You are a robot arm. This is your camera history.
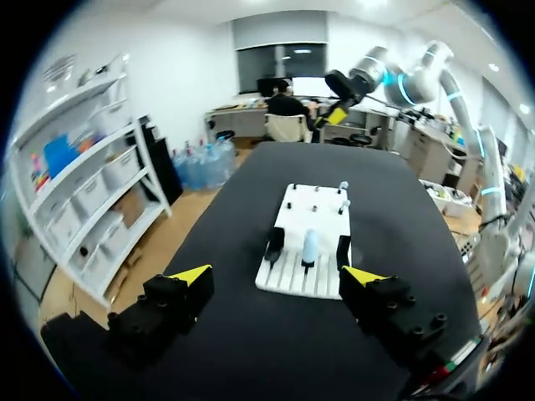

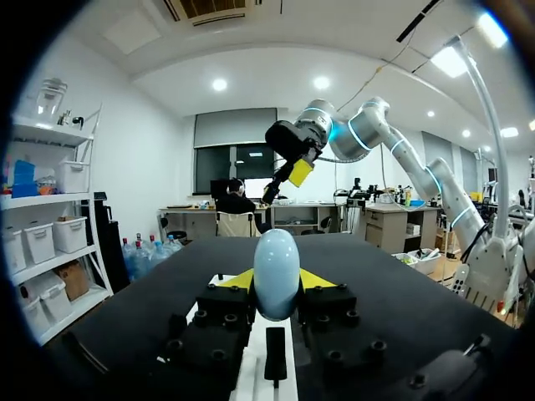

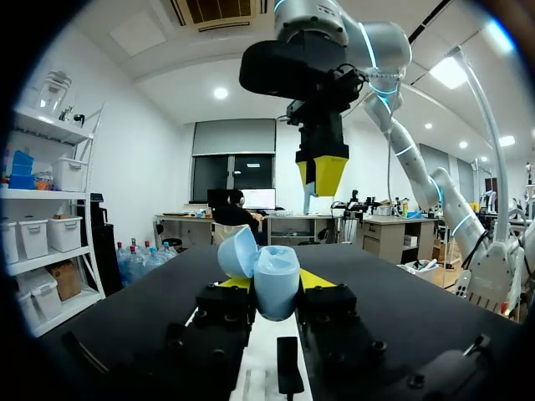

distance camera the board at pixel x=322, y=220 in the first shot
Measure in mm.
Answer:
369 mm
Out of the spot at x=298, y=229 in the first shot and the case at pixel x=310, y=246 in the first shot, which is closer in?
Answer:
the case at pixel x=310, y=246 in the first shot
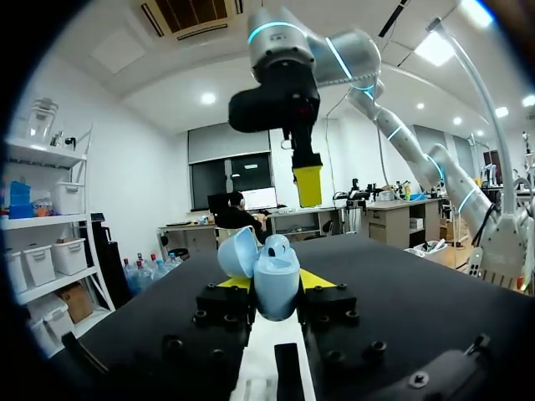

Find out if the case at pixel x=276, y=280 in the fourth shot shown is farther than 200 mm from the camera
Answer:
no
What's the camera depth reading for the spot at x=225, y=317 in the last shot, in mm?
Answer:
67 mm
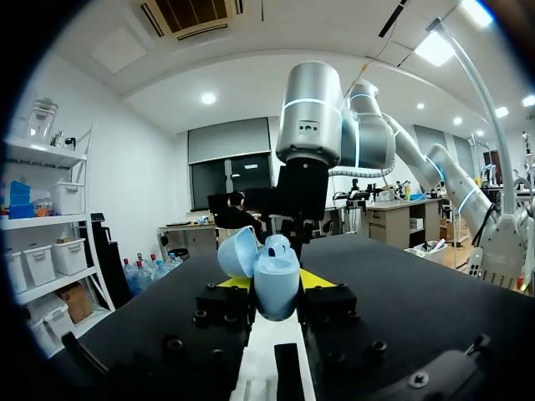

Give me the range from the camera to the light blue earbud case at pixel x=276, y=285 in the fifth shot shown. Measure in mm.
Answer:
85 mm
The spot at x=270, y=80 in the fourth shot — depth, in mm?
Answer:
176 mm
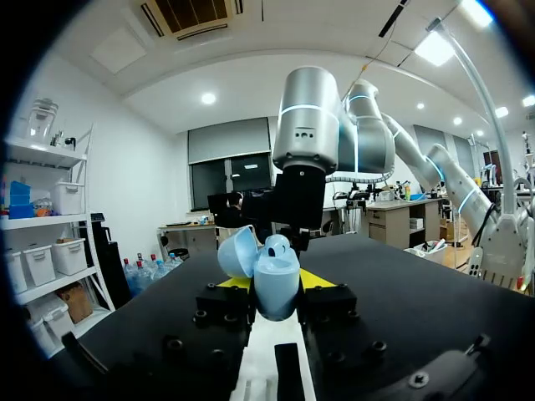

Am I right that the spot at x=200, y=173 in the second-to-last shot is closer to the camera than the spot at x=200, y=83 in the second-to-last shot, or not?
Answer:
no
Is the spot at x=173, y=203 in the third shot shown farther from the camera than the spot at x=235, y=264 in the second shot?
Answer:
yes
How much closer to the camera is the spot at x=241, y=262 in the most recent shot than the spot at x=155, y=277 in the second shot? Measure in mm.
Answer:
230 mm
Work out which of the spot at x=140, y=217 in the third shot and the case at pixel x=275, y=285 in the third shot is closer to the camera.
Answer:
the case at pixel x=275, y=285 in the third shot
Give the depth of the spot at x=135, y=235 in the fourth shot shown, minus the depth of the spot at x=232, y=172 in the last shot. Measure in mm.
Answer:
-1312 mm
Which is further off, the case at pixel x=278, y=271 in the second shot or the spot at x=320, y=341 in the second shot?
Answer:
the case at pixel x=278, y=271 in the second shot
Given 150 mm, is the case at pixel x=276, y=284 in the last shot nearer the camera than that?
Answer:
yes
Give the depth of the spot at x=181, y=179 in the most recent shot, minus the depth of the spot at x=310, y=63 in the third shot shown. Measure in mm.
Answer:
2746 mm
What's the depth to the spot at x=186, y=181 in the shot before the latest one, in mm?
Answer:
2867 mm
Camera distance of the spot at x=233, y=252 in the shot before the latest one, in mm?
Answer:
93 mm
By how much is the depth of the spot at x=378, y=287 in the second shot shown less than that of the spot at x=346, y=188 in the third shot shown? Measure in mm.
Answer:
2519 mm
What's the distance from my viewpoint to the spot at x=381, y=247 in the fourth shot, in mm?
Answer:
456 mm
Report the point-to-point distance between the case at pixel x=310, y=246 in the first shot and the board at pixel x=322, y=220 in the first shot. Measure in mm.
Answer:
123 mm
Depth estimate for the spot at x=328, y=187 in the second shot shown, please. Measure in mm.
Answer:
2784 mm
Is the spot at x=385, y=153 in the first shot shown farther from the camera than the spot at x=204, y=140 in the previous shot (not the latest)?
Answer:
no
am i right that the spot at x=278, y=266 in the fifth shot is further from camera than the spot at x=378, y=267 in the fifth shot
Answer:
no
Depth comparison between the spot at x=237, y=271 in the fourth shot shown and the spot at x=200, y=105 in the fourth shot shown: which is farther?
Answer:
the spot at x=200, y=105 in the fourth shot shown
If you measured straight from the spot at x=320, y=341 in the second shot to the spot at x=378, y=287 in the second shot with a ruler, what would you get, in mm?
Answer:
322 mm
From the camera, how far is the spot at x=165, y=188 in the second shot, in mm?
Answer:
2439 mm
